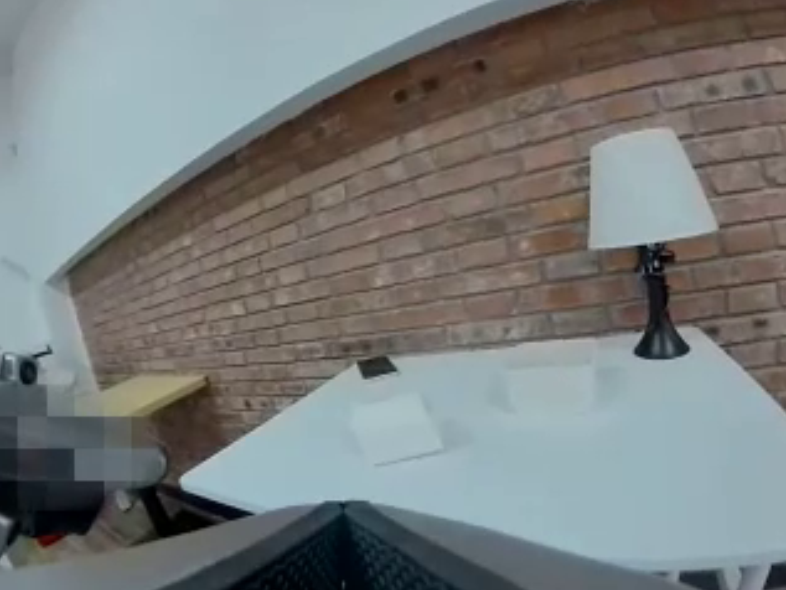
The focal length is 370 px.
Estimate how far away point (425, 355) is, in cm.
91.2
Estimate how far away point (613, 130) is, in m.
0.592
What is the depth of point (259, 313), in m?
1.220
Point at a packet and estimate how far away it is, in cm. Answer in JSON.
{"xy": [395, 425], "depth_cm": 46.0}
